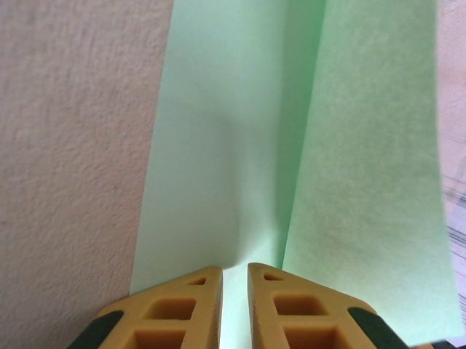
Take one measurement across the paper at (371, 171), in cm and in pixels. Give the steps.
Actual size ≈ 3.9 cm
Endpoints: (298, 178), (438, 166)
Apparent size = sqrt((438 - 298)^2 + (178 - 166)^2) = 141 px
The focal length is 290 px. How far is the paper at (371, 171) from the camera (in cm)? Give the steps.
Depth = focal length * actual size / apparent size = 290 * 3.9 / 141 = 8.0 cm
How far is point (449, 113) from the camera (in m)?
0.200
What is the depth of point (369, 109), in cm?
7.6
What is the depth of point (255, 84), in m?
0.065
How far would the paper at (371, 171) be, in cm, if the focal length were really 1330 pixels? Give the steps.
Depth = focal length * actual size / apparent size = 1330 * 3.9 / 141 = 36.8 cm
